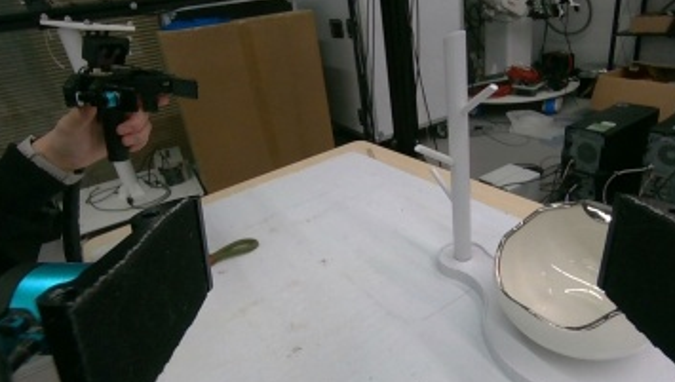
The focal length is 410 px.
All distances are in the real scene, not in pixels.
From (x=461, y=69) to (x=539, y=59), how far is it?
3.546 metres

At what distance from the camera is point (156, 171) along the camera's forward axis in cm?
259.5

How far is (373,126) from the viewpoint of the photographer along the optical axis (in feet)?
6.014

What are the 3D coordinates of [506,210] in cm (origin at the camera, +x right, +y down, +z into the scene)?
(24.5, 2.7, 58.4)

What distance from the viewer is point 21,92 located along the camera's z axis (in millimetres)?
2305

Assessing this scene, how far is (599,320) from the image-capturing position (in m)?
0.279

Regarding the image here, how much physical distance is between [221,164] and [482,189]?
168.1 cm

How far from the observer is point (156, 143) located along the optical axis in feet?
8.680

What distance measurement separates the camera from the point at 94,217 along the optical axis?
222.5 cm

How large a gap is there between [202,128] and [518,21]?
2.530 m

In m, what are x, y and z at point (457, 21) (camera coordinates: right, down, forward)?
(0.742, -1.047, 2.518)

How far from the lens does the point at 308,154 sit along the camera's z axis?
7.470 feet

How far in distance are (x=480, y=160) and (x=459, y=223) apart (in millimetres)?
2097

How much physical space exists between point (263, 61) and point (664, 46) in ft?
8.776

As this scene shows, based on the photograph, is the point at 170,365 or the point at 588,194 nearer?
the point at 170,365

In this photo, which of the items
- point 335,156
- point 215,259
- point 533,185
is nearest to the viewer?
point 215,259

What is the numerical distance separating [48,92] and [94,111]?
2330 mm

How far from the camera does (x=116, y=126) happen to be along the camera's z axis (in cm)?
49.5

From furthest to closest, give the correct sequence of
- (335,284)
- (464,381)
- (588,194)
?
(588,194) → (335,284) → (464,381)

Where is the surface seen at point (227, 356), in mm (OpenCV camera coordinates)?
(-109, 165, 416)

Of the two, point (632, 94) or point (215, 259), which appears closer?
point (215, 259)

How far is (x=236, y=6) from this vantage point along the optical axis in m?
2.113

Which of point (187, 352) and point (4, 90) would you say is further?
point (4, 90)
